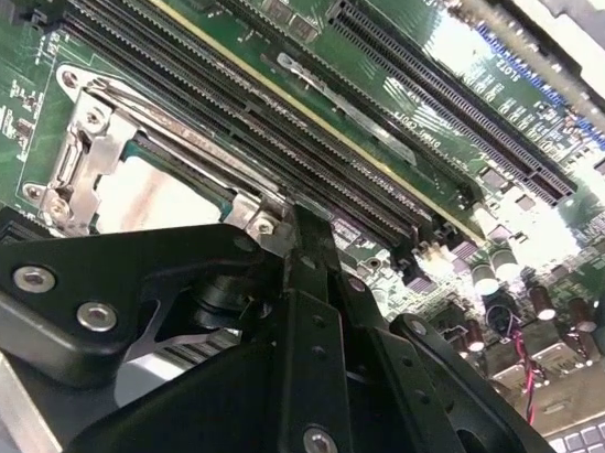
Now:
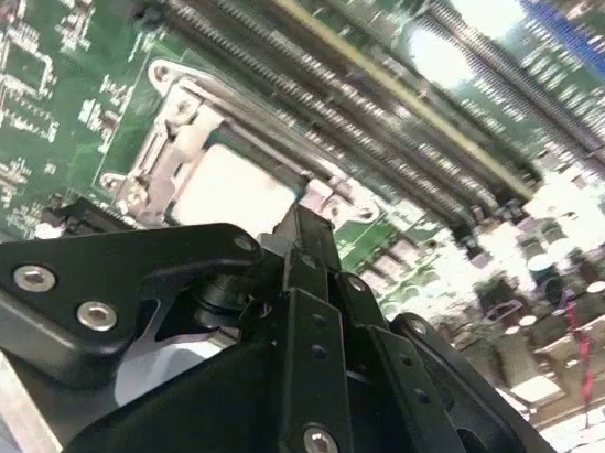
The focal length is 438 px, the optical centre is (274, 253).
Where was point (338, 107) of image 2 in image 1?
[259, 118]
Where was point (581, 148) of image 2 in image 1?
[522, 167]
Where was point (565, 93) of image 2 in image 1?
[505, 105]
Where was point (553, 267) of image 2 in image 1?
[503, 291]
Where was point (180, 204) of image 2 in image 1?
[102, 217]
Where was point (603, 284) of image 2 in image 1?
[554, 312]
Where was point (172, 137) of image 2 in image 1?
[87, 146]
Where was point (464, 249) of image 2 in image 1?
[401, 273]
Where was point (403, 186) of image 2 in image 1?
[336, 203]
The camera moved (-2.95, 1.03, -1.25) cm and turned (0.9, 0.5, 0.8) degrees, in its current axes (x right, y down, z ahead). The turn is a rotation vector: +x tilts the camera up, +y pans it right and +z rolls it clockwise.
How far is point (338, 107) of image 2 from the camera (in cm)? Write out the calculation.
In image 1: (259, 118)
Lens distortion: small
Without the rotation = (259, 118) rotated by (-0.9, -0.5, -0.8) degrees = (253, 126)
Disparity in x = 253 - 338 = -85 px
Pixels from centre = 253 - 274 = -21 px
Depth = (focal length * move right - pixels from centre * move ahead) / disparity = (438 * (-2.95) - (-21) * (-1.25)) / (-85) = (-1292.1 - 26.25) / (-85) = -1318.35 / (-85) = 15.5 cm
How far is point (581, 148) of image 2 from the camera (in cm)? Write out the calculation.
In image 1: (522, 167)
Lens distortion: small
Without the rotation = (522, 167) rotated by (-0.9, -0.5, -0.8) degrees = (515, 171)
Disparity in x = 515 - 581 = -66 px
Pixels from centre = 515 - 274 = 241 px
Depth = (focal length * move right - pixels from centre * move ahead) / disparity = (438 * (-2.95) - 241 * (-1.25)) / (-66) = (-1292.1 - (-301.25)) / (-66) = -990.85 / (-66) = 15.0 cm
